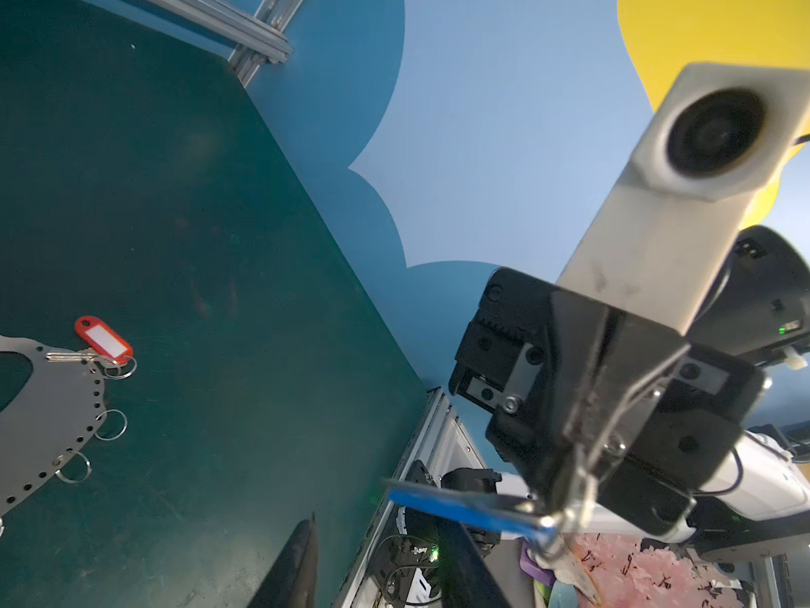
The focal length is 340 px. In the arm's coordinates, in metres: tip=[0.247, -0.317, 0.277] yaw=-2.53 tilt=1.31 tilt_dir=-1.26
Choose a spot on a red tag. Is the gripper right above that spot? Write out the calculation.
Red tag: pixel (104, 340)
Going straight down, the gripper lands at: (87, 606)
Offset right in the image ≈ -0.069 m, after correcting for the viewing angle (in raw pixels, the point is right of the landing spot)
Offset up in the image ≈ 0.169 m
Image right, in the arm's axes = (cos(yaw), sin(yaw)) = (cos(-2.53), sin(-2.53)) = (-0.819, -0.574)
Image up, in the arm's axes = (-sin(yaw), cos(yaw)) = (0.574, -0.819)
Move = offset right × image right + offset up × image up = -0.069 × (-0.819, -0.574) + 0.169 × (0.574, -0.819) = (0.154, -0.099) m
Goal = tip + move = (0.247, -0.317) + (0.154, -0.099) = (0.401, -0.416) m
Length of the move = √(0.154² + (-0.099)²) = 0.183 m
Lined up (within 0.02 m)? 0.183 ≥ 0.02, so no
